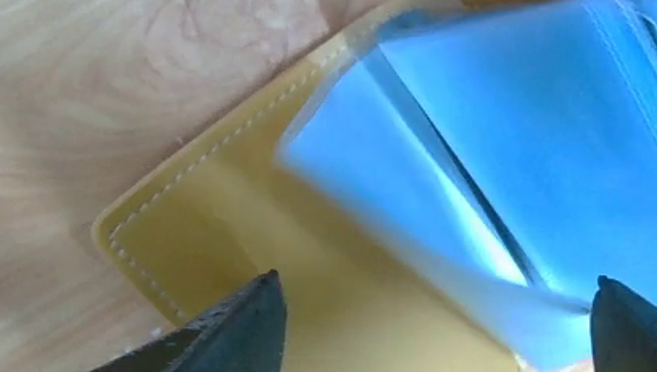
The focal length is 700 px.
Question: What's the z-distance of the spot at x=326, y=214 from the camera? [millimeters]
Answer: 167mm

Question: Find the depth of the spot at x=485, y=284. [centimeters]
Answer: 16.3cm

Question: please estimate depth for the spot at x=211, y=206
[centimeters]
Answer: 15.8cm

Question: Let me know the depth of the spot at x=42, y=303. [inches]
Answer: 5.9in

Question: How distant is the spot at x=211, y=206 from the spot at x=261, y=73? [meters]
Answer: 0.031m

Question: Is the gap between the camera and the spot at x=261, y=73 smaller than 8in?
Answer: yep

